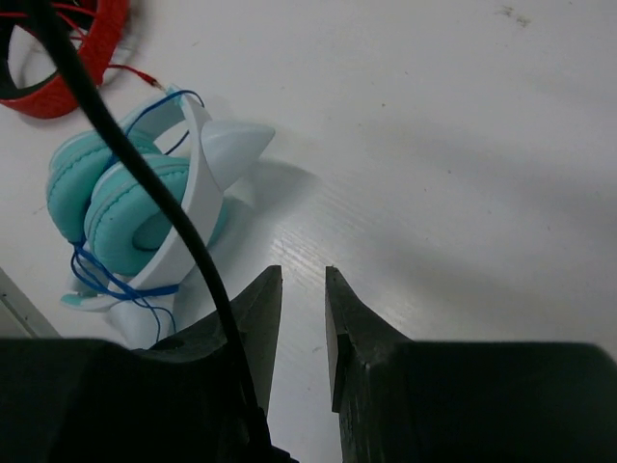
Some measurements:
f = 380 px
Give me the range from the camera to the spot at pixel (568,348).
Roughly 0.03 metres
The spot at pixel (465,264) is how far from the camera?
Roughly 0.23 metres
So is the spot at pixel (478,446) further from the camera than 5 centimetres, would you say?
No
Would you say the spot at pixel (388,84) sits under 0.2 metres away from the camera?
No
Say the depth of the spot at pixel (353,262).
Roughly 0.25 metres
